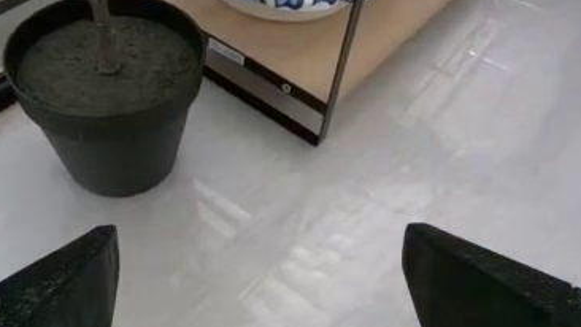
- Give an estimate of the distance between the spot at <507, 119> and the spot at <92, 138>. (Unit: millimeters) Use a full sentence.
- Measured point to point, the spot at <507, 119> and the spot at <92, 138> are 352 mm apart.
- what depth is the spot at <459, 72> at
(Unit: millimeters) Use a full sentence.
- The distance from the camera to the spot at <459, 72> comes out to 503 mm.
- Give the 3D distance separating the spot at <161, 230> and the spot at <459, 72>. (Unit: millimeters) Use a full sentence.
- A straight line from the spot at <161, 230> to the spot at <459, 72> would be 319 mm long.
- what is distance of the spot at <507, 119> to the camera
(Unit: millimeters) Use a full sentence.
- The photo places the spot at <507, 119> at a depth of 469 mm.
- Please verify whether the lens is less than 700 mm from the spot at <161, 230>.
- yes
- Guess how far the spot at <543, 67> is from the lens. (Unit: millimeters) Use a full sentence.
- The spot at <543, 67> lies at roughly 528 mm from the camera.
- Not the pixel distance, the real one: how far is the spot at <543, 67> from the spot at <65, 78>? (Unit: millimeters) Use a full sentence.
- The segment joining the spot at <543, 67> and the spot at <65, 78> has a length of 442 mm.
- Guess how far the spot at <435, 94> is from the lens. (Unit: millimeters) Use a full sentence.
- From the viewpoint of this photo, the spot at <435, 94> is 477 mm away.
